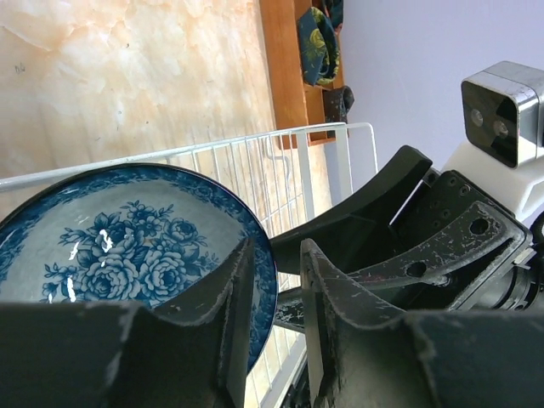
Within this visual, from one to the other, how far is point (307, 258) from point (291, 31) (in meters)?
0.418

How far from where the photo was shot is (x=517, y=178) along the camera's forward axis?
160 mm

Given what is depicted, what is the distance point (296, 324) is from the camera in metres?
0.172

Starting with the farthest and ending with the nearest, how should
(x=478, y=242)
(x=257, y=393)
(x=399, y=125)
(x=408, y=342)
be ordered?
(x=399, y=125), (x=257, y=393), (x=478, y=242), (x=408, y=342)

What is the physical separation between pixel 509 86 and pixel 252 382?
0.381 meters

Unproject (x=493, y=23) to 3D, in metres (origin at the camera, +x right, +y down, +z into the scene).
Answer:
(0.380, -0.317, 0.575)

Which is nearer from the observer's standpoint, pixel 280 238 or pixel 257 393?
pixel 280 238

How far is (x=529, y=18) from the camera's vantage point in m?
0.555

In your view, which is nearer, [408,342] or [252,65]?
[408,342]

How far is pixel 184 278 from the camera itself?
0.167 m

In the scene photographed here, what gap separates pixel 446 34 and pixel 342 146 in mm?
391

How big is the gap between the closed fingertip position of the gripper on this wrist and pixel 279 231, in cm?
33.5

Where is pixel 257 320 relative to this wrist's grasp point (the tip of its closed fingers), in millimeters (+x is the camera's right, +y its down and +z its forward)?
(-10, 36, 9)

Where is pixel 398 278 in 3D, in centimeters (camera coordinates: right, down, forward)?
(5.6, 3.4, 15.3)

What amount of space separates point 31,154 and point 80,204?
0.083 m

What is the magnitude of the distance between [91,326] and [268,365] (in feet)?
1.475

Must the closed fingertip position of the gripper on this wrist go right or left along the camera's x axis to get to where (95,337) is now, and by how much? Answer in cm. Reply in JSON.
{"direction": "left", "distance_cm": 1.9}

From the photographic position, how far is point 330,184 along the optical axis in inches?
28.61

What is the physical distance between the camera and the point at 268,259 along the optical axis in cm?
16.1

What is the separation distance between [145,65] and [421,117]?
1.863 feet

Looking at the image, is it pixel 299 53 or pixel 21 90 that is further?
pixel 299 53

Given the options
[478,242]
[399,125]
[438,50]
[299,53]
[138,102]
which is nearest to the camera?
[478,242]

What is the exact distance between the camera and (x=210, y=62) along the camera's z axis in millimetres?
350

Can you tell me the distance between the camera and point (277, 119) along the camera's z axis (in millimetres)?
488

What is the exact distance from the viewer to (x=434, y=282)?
0.505 feet

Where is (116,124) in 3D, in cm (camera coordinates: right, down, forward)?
(-11.8, -5.9, 24.2)

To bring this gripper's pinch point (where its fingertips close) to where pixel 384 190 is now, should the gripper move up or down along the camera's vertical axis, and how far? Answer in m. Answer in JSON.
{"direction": "up", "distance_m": 0.027}
